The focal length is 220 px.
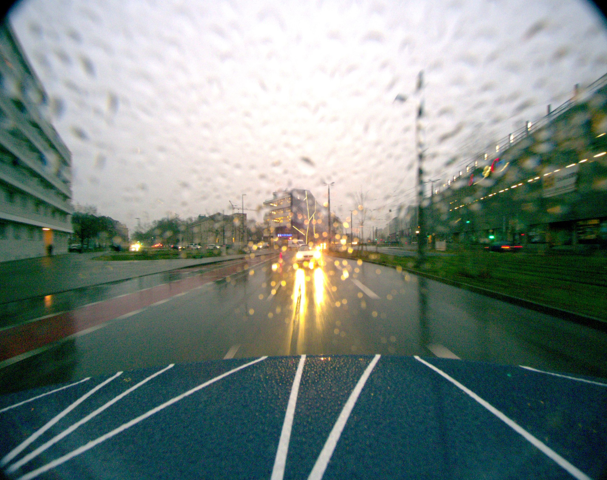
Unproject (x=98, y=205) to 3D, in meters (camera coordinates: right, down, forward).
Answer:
(-49.26, -8.33, 53.35)

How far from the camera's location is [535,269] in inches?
486

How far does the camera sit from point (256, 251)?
37.1 meters

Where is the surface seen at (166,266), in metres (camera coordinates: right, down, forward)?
(-10.45, 2.01, 16.86)

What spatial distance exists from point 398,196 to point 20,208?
39.7 m

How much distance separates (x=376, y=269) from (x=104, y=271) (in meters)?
16.7

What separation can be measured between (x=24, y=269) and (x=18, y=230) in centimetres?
1340

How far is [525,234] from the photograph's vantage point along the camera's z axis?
4448cm

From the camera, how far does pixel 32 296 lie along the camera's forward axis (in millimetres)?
8002

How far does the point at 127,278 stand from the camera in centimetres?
1197

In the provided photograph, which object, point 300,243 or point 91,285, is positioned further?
point 300,243

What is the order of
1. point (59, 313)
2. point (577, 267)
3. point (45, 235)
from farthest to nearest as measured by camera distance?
point (45, 235)
point (577, 267)
point (59, 313)

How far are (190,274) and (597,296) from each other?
54.5ft

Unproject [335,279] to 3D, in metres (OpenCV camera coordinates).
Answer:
(1.43, 1.74, 9.67)

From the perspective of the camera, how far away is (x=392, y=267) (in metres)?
12.1

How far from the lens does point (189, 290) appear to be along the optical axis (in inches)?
339

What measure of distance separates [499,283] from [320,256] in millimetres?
10710

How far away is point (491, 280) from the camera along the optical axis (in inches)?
290

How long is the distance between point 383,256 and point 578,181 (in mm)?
36090

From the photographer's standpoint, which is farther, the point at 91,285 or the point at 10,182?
the point at 10,182

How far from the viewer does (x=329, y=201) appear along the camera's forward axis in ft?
133

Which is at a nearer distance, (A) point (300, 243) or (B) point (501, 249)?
(B) point (501, 249)

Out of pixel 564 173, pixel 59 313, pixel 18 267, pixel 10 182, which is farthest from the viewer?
pixel 564 173
